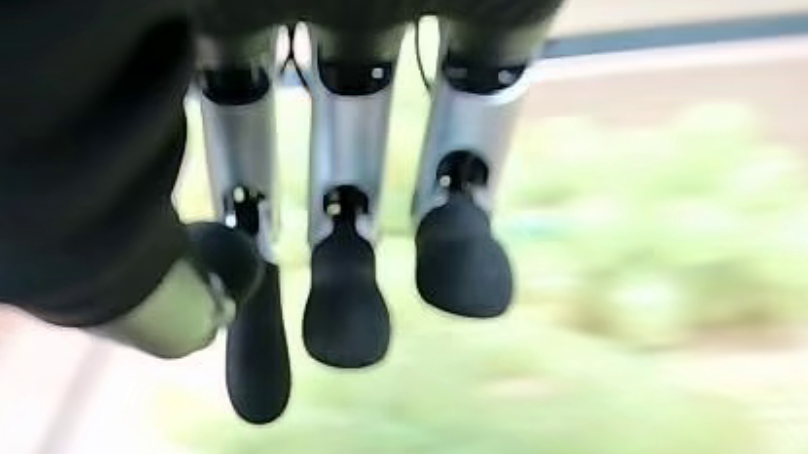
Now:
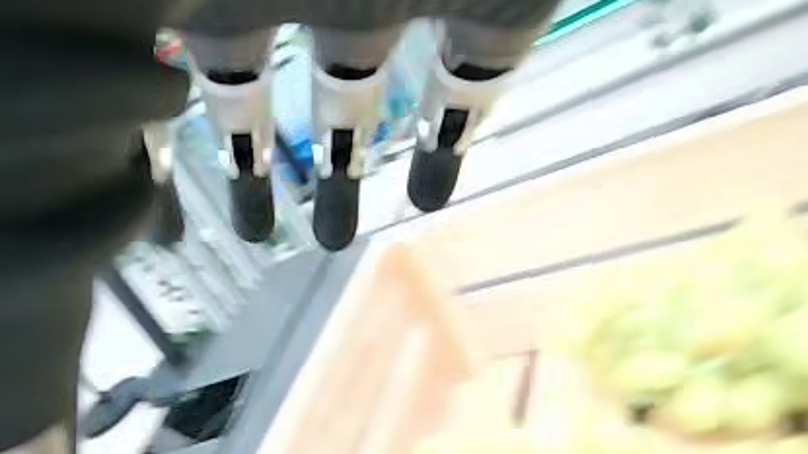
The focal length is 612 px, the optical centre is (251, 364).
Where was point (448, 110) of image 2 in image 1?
moved
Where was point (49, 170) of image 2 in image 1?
on the gripper
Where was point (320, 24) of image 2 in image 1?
on the gripper
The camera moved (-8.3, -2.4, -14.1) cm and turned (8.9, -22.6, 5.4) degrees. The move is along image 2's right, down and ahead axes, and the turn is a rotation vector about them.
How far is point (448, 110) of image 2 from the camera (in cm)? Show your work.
In image 1: it moved, so can't triangulate
Depth by eye ≈ 14.1 cm
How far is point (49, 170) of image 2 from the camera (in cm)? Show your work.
In image 1: it moves with the camera, so can't triangulate
Depth by eye ≈ 6.0 cm
